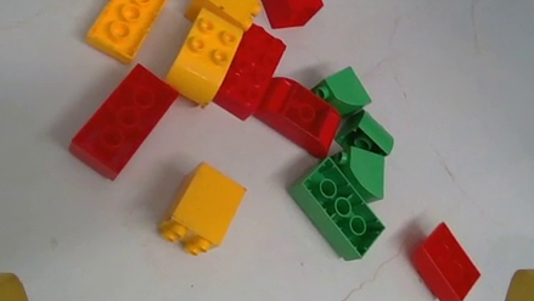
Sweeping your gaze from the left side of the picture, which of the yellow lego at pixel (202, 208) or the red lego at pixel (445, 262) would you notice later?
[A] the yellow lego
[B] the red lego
[B]
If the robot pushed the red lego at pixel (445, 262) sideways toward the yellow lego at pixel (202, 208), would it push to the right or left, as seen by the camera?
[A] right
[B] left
[B]
